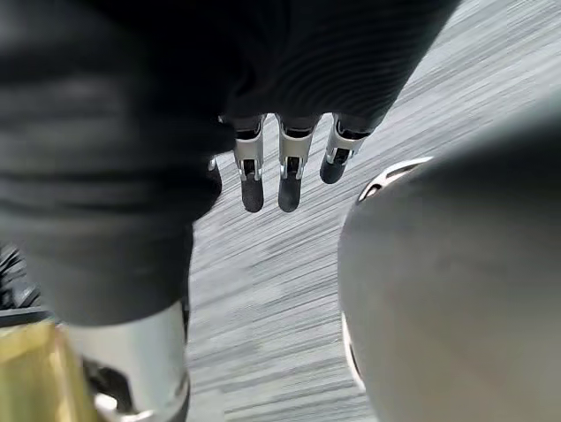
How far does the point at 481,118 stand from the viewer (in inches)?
19.54

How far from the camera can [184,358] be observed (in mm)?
66

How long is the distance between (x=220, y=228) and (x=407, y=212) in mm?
596

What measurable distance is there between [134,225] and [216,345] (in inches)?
28.60

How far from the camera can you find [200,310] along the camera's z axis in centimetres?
70.5

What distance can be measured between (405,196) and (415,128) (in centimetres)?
44.6

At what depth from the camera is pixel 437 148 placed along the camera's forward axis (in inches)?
20.39

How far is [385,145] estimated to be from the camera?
556mm

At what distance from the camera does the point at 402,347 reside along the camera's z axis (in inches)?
5.01

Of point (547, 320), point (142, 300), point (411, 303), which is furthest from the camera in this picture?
point (411, 303)

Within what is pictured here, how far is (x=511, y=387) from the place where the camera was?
0.310 ft

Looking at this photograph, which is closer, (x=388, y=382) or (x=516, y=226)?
(x=516, y=226)

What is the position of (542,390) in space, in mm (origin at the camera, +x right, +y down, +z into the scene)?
(90, 62, 89)

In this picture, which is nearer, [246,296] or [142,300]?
[142,300]

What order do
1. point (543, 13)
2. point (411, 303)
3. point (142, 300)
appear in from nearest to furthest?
point (142, 300) → point (411, 303) → point (543, 13)

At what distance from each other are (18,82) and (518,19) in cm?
72.9

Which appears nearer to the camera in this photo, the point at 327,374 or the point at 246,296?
the point at 327,374

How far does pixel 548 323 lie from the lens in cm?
9.3

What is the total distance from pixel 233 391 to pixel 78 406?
0.32 metres

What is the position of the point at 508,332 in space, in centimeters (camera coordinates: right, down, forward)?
(8.5, 4.5, 9.9)

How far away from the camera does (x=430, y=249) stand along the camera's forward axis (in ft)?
0.45

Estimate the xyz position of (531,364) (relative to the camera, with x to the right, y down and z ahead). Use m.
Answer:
(0.088, 0.054, 0.092)

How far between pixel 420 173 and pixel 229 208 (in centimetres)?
56.8
